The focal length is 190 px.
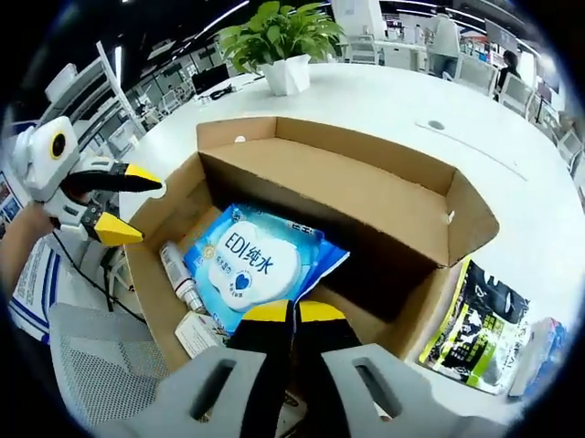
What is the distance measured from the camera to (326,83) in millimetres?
545

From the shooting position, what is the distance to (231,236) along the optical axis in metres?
0.192

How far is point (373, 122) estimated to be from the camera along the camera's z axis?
13.06 inches

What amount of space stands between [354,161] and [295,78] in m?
0.442

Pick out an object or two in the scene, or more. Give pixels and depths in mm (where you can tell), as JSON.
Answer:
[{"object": "small white tube", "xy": [180, 274], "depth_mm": 190}, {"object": "white table", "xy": [384, 100], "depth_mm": 388}, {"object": "black-and-yellow pouch", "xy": [475, 324]}]

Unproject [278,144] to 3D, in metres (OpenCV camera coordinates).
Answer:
(-0.023, -0.108, 0.276)

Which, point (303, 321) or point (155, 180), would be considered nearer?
point (303, 321)

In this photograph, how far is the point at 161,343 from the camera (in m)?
0.090

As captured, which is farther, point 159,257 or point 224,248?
point 159,257

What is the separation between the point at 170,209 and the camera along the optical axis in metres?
0.228

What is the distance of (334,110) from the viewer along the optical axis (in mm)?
395

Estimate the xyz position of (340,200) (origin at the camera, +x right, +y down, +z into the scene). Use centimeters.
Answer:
(3.2, -1.1, 13.0)

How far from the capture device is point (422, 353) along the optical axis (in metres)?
0.108

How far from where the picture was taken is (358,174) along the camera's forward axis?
0.190 metres

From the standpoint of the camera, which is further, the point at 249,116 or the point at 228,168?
the point at 249,116

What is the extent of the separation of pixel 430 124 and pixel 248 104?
1.852 feet

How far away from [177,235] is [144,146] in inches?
37.70

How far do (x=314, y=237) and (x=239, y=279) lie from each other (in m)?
0.074
